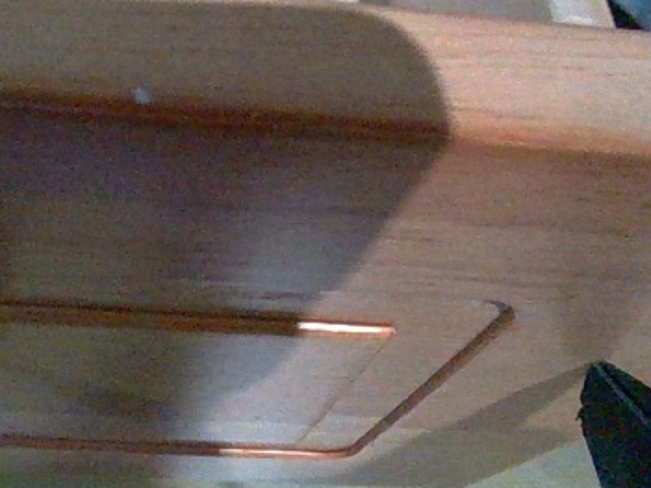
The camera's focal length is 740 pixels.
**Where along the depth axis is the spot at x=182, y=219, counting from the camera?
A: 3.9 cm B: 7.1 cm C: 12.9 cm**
B

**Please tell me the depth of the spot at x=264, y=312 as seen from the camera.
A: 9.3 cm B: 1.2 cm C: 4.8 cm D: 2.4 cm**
A

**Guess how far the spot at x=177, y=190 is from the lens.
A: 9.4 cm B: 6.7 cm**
B

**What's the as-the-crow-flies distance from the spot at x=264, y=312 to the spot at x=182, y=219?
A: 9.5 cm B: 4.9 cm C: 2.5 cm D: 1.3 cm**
C

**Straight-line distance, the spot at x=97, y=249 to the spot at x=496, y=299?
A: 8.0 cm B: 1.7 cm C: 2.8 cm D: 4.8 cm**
D

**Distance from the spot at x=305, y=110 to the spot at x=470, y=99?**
1.5 cm.

